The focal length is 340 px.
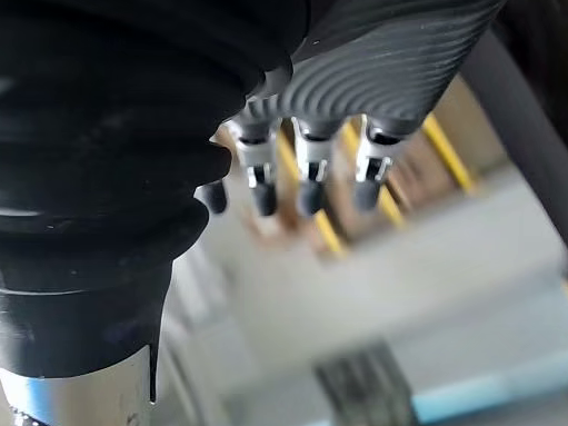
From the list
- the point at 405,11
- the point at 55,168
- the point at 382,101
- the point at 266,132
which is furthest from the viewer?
the point at 266,132

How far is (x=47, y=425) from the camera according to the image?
0.072 meters

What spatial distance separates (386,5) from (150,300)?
7.7 centimetres

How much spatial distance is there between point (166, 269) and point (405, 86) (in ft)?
0.251

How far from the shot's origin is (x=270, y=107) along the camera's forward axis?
101 millimetres

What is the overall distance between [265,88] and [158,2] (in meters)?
0.029

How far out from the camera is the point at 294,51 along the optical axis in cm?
6.6

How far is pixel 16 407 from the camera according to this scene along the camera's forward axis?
0.238 ft

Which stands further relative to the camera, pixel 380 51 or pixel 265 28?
pixel 380 51

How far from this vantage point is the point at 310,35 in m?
0.068

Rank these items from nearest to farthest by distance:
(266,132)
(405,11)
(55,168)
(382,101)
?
(55,168) → (405,11) → (382,101) → (266,132)

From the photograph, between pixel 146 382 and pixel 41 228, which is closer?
pixel 41 228

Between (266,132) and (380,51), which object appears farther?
(266,132)

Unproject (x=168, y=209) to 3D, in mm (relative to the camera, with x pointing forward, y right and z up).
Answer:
(66, -23, 1)

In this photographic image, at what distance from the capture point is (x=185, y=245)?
0.235 feet

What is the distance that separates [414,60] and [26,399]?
0.119 meters

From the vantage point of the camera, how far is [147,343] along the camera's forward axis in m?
0.080

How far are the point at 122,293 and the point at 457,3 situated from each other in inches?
3.48

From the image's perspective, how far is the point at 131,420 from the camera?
82mm

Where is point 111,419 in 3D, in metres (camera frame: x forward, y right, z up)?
(0.077, -0.043, -0.052)

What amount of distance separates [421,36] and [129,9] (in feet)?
0.197

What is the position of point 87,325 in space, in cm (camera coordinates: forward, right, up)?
(6.7, -4.1, -2.4)

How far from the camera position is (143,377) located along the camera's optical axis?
0.083m
